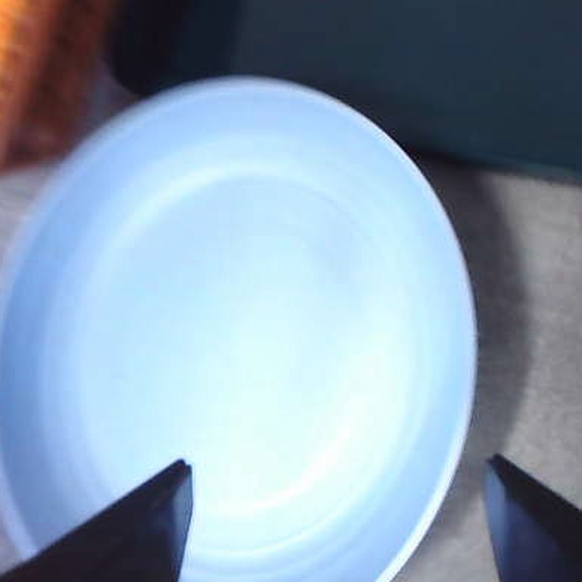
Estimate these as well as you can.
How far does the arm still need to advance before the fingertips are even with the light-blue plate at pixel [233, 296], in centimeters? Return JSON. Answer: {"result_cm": 14.0}
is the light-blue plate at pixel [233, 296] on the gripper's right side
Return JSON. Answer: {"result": false}
